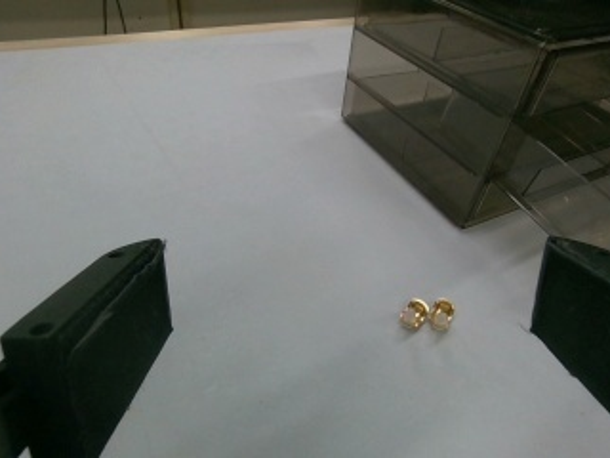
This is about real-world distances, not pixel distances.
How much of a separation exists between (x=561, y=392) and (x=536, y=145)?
0.105 meters

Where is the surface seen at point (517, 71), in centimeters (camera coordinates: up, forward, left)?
(6.7, 17.4, -9.1)

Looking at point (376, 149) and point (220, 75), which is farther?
point (220, 75)

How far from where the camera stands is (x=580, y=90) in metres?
0.195

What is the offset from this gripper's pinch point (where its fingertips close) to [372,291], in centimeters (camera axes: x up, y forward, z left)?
(-2.2, 8.2, -2.1)

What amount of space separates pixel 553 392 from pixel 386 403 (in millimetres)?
71

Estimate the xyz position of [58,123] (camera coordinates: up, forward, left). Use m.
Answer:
(0.070, 0.275, 0.164)

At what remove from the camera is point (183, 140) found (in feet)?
0.891

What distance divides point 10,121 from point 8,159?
0.150 ft

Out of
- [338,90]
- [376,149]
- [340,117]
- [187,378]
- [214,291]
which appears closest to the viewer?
[187,378]

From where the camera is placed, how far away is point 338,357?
0.169m

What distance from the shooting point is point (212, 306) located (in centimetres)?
18.2

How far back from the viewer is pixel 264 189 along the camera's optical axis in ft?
0.795

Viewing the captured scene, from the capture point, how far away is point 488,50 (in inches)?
7.26

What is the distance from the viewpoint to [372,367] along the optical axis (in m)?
0.167

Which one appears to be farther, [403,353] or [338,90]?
[338,90]

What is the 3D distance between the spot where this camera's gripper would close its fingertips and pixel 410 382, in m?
0.080

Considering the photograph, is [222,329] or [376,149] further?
[376,149]

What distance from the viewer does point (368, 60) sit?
26.3 centimetres

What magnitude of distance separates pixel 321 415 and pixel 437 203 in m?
0.140

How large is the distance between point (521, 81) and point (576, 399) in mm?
133

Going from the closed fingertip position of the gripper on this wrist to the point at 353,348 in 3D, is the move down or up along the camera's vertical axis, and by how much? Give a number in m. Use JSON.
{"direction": "down", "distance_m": 0.042}

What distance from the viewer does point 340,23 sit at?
1.521 ft

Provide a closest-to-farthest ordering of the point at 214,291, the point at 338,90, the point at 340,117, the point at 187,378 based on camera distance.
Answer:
the point at 187,378 < the point at 214,291 < the point at 340,117 < the point at 338,90

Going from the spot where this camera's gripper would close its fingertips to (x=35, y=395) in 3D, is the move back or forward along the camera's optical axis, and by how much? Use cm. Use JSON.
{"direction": "back", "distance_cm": 5.4}

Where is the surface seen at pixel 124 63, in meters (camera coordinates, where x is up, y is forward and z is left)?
(0.137, 0.343, 0.149)

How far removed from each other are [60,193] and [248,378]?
0.151m
